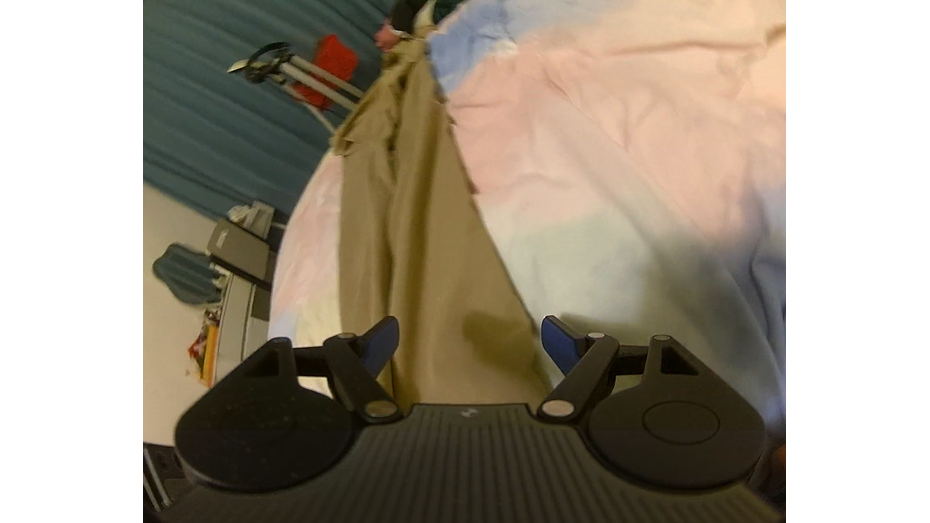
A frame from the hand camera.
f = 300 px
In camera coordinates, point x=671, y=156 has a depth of 138 millimeters.
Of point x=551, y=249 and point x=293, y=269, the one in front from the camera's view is point x=551, y=249.
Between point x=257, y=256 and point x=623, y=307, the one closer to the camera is point x=623, y=307.
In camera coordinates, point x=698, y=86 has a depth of 131 millimeters.
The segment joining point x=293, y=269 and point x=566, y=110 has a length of 577 millimeters.
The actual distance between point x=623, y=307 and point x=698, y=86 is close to 158 millimeters.
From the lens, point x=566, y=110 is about 202 millimeters away.
